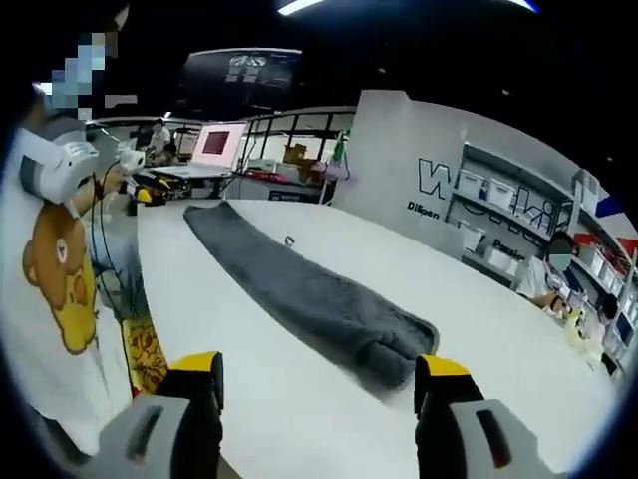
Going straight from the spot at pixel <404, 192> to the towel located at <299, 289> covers 2.70 metres.
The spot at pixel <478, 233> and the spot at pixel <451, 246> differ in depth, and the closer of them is the spot at pixel <451, 246>.
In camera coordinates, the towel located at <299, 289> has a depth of 0.34 metres.
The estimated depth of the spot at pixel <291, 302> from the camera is 0.30 metres.
